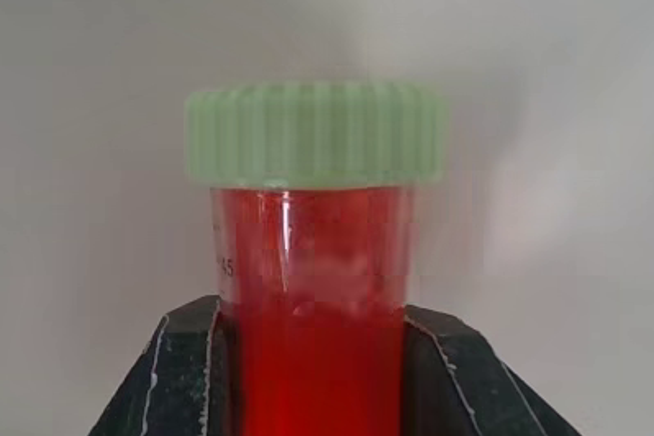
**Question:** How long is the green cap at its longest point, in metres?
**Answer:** 0.034 m

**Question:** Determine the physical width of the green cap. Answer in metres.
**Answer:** 0.012 m

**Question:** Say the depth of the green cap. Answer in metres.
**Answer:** 0.074 m

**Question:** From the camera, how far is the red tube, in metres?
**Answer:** 0.078 m

